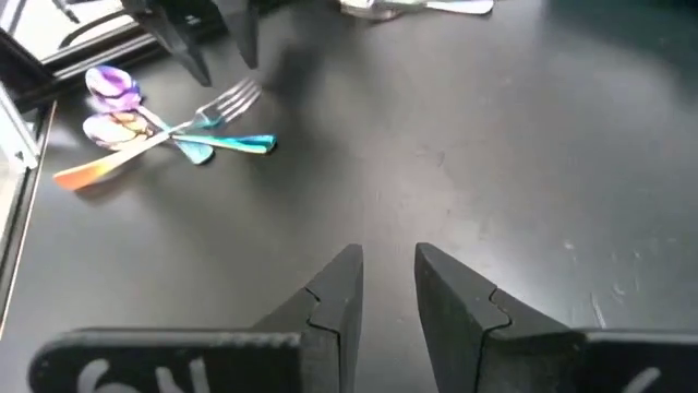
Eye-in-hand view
What's the distance from my viewpoint to the surface at column 376, row 177, in centimeters? Format: JSON
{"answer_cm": 26.2}
Which object lies further away from the lens, the surface at column 501, row 209 or the surface at column 63, row 67? Format: JSON
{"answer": "surface at column 63, row 67"}
If you measured straight from the surface at column 93, row 294 to the surface at column 385, row 49 with a ruler, what would you get, in centimeters? Format: JSON
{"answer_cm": 32.0}
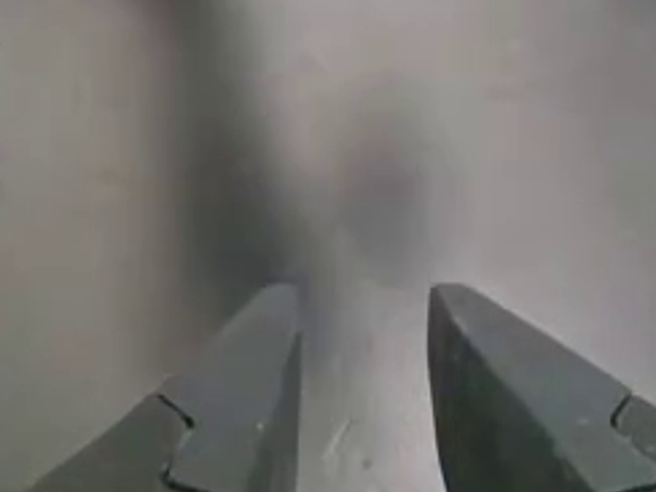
What's the distance from my viewpoint to the surface at column 192, row 251, in centimeters? Format: JSON
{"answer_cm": 28.5}
Which object lies further away from the lens, the surface at column 246, row 194 or the surface at column 275, row 426? Format: JSON
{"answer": "surface at column 246, row 194"}
If you measured straight from the surface at column 246, row 194 to the surface at column 525, row 471 with a ruler, what would you get, in centimeters? Format: JSON
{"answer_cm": 22.8}
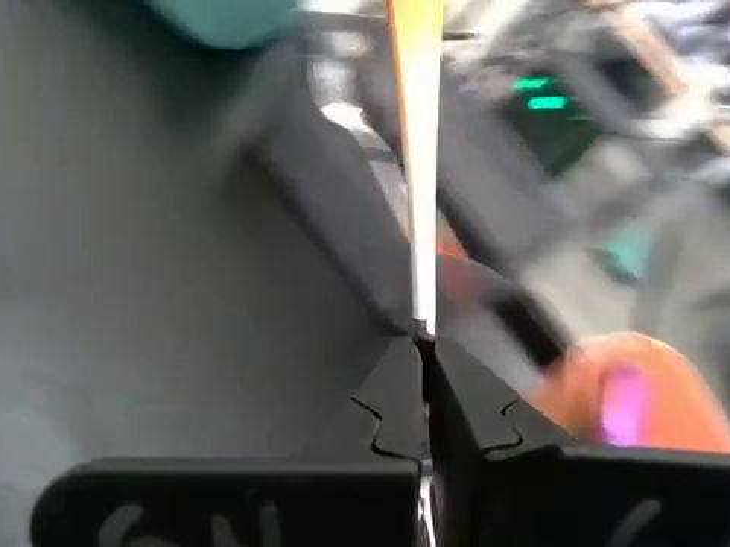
What's the distance from my viewpoint to the surface at column 615, row 139, in centimeters? Format: JSON
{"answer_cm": 256.6}
Which object lies further away from the lens, the surface at column 201, row 256 or the surface at column 466, row 177? Format: JSON
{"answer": "surface at column 466, row 177"}
If you measured straight from the surface at column 209, row 52 to the surface at column 671, row 339 with a ruler, what would you get, in centimeters? Format: JSON
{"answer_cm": 317.2}
